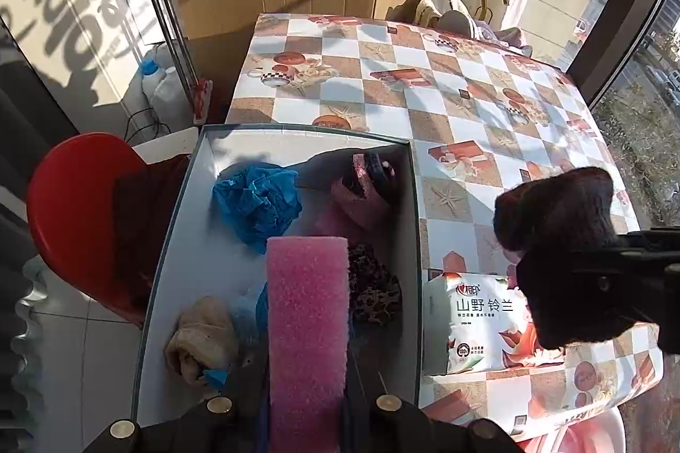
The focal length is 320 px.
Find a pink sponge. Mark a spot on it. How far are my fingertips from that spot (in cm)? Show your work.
Where the fingertips would meet: pixel (301, 346), depth ≈ 13.1 cm
Pink sponge: pixel (308, 335), depth ≈ 8.2 cm
Forward = object depth - fingertip depth = 8.2 - 13.1 = -4.9 cm
Right of the fingertips ≈ 0.2 cm
Down from the fingertips ≈ -1.6 cm
Total distance = sqrt(forward^2 + right^2 + down^2) = sqrt((-4.9)^2 + 0.2^2 + (-1.6)^2) = 5.2 cm
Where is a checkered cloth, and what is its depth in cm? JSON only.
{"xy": [414, 79], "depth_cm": 45.1}
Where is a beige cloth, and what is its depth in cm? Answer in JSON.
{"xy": [203, 337], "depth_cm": 24.6}
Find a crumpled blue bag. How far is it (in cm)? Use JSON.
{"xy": [257, 204], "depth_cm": 31.6}
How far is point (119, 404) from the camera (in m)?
0.767
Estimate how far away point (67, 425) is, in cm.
73.1
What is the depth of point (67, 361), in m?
0.803
